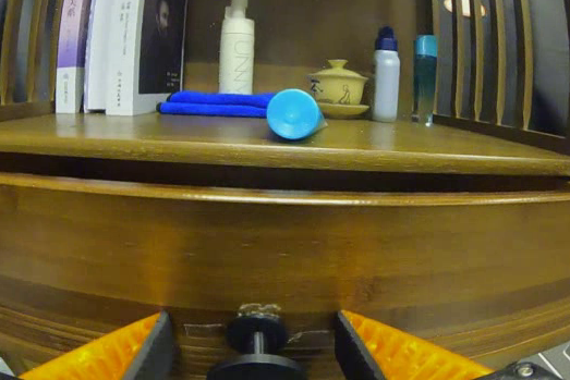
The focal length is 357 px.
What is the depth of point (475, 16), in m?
0.346
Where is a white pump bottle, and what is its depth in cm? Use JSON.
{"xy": [236, 42], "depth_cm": 41.6}
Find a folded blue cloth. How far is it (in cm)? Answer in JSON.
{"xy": [214, 99], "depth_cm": 38.6}
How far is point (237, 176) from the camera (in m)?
0.206
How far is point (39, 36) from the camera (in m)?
0.329
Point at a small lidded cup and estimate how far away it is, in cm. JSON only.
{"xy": [338, 85], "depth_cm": 40.6}
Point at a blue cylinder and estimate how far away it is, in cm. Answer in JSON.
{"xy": [293, 114], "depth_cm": 20.2}
